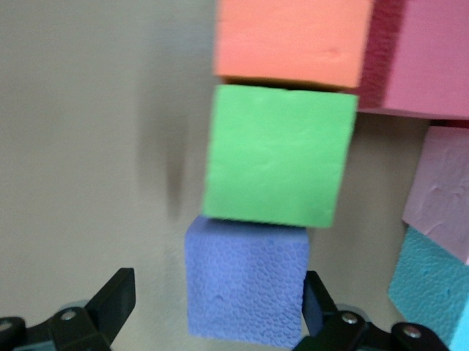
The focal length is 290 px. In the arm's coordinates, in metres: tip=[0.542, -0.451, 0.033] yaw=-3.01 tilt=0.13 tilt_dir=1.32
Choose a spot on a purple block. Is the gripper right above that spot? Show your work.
Purple block: pixel (245, 281)
Spot straight below the gripper: (218, 285)
Offset right in the image ≈ 0.017 m
Offset up in the image ≈ 0.020 m
Image right, in the arm's axes = (cos(yaw), sin(yaw)) = (cos(-3.01), sin(-3.01)) = (-0.991, -0.131)
Image up, in the arm's axes = (-sin(yaw), cos(yaw)) = (0.131, -0.991)
Move = offset right × image right + offset up × image up = 0.017 × (-0.991, -0.131) + 0.020 × (0.131, -0.991) = (-0.014, -0.022) m
Target = tip + move = (0.542, -0.451) + (-0.014, -0.022) = (0.528, -0.473) m
Distance to move = √((-0.014)² + (-0.022)²) = 0.026 m
Lined up (within 0.02 m)? 0.026 ≥ 0.02, so no
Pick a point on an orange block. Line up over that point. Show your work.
Orange block: pixel (293, 40)
Spot straight below the gripper: (218, 285)
Offset right in the image ≈ 0.037 m
Offset up in the image ≈ 0.124 m
Image right, in the arm's axes = (cos(yaw), sin(yaw)) = (cos(-3.01), sin(-3.01)) = (-0.991, -0.131)
Image up, in the arm's axes = (-sin(yaw), cos(yaw)) = (0.131, -0.991)
Move = offset right × image right + offset up × image up = 0.037 × (-0.991, -0.131) + 0.124 × (0.131, -0.991) = (-0.020, -0.128) m
Target = tip + move = (0.542, -0.451) + (-0.020, -0.128) = (0.522, -0.579) m
Distance to move = √((-0.020)² + (-0.128)²) = 0.130 m
Lined up already (within 0.02 m)? 0.130 ≥ 0.02, so no
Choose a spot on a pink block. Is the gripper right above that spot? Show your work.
Pink block: pixel (440, 190)
Spot straight below the gripper: (218, 285)
Offset right in the image ≈ 0.126 m
Offset up in the image ≈ 0.052 m
Image right, in the arm's axes = (cos(yaw), sin(yaw)) = (cos(-3.01), sin(-3.01)) = (-0.991, -0.131)
Image up, in the arm's axes = (-sin(yaw), cos(yaw)) = (0.131, -0.991)
Move = offset right × image right + offset up × image up = 0.126 × (-0.991, -0.131) + 0.052 × (0.131, -0.991) = (-0.118, -0.068) m
Target = tip + move = (0.542, -0.451) + (-0.118, -0.068) = (0.424, -0.519) m
Distance to move = √((-0.118)² + (-0.068)²) = 0.136 m
Lined up (within 0.02 m)? 0.136 ≥ 0.02, so no
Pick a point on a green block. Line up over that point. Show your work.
Green block: pixel (278, 153)
Spot straight below the gripper: (218, 285)
Offset right in the image ≈ 0.032 m
Offset up in the image ≈ 0.079 m
Image right, in the arm's axes = (cos(yaw), sin(yaw)) = (cos(-3.01), sin(-3.01)) = (-0.991, -0.131)
Image up, in the arm's axes = (-sin(yaw), cos(yaw)) = (0.131, -0.991)
Move = offset right × image right + offset up × image up = 0.032 × (-0.991, -0.131) + 0.079 × (0.131, -0.991) = (-0.021, -0.082) m
Target = tip + move = (0.542, -0.451) + (-0.021, -0.082) = (0.521, -0.533) m
Distance to move = √((-0.021)² + (-0.082)²) = 0.085 m
Lined up already (within 0.02 m)? 0.085 ≥ 0.02, so no
